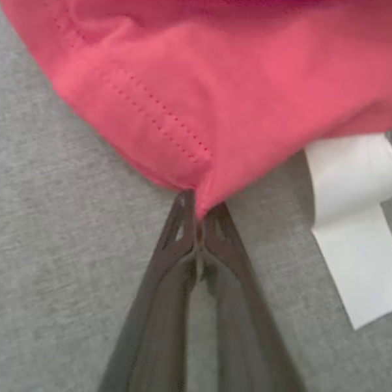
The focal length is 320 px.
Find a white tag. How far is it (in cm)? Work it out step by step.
Pixel: (355, 216)
Edge pixels: (345, 138), (376, 318)
Span in the image = sqrt((376 - 345)**2 + (318 - 138)**2) = 183 px
Real span ~ 5.9 cm
Depth = focal length * real span / span in the image = 320 * 5.9 / 183 = 10.3 cm
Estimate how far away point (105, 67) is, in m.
0.093
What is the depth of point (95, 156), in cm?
10.5
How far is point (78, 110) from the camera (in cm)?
9.4
